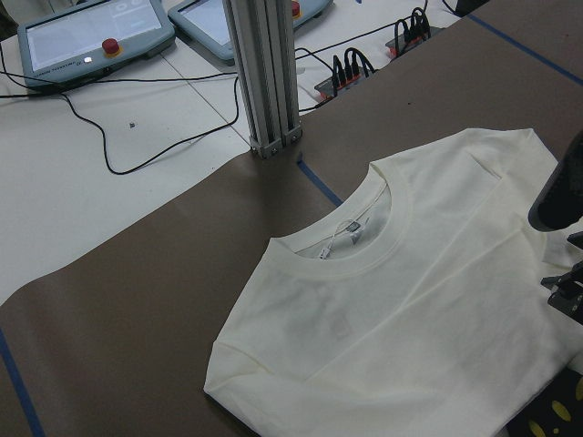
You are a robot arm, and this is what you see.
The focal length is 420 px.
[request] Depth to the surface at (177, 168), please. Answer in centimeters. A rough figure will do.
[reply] 70 centimeters.
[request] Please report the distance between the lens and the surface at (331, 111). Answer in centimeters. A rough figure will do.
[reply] 60 centimeters.
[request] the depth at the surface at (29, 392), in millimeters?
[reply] 430 millimeters.
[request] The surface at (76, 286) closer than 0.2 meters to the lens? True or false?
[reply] False.
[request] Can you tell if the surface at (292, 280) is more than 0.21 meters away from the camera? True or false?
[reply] True.
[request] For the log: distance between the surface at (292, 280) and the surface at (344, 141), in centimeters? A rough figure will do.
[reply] 21 centimeters.
